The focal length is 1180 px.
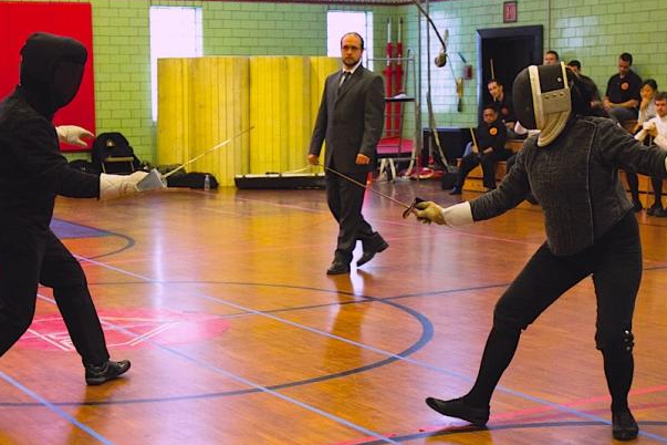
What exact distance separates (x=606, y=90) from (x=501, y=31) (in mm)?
2934

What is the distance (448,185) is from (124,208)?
500cm

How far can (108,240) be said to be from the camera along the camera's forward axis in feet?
36.9

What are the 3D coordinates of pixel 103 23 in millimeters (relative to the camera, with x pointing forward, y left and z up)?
(18839, 3688, 3183)

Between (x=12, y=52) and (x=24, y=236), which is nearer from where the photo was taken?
(x=24, y=236)

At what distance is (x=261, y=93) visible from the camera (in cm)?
1773

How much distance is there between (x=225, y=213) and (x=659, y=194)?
497 centimetres

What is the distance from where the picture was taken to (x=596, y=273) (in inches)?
185

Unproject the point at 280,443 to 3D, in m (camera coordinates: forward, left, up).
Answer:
(4.71, 0.21, -0.89)

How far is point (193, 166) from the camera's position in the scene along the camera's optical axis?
18.0m

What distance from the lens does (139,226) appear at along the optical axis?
12.4 meters

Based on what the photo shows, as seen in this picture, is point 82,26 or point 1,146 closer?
point 1,146

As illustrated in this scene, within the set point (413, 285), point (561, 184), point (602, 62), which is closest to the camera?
point (561, 184)

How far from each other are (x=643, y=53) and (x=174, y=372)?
12.3 m

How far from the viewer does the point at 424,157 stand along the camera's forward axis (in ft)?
64.6

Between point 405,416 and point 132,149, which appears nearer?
point 405,416

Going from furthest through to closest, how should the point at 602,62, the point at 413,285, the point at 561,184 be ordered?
the point at 602,62, the point at 413,285, the point at 561,184

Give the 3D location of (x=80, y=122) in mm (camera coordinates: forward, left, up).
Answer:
(18409, 3973, 1570)

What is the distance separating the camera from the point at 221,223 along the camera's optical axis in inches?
499

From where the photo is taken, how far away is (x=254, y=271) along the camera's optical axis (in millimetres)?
9192

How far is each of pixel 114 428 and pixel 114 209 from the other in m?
9.38

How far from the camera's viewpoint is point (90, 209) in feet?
46.8

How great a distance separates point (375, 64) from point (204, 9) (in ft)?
11.4
